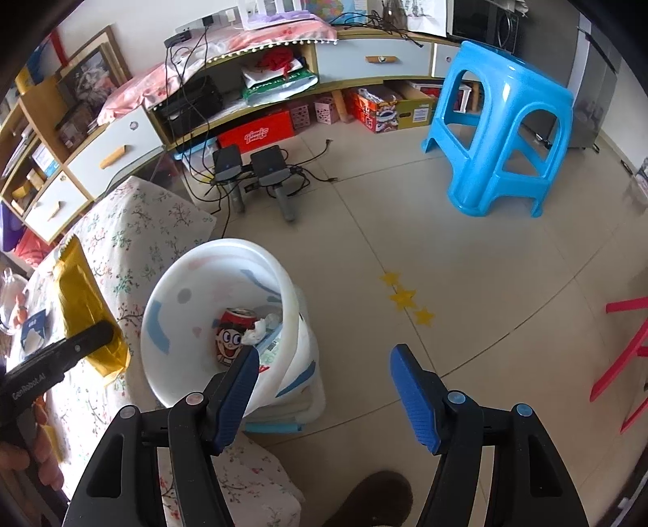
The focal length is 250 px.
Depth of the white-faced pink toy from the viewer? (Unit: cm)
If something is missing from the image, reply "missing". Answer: missing
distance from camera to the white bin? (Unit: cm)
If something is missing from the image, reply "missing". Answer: 26
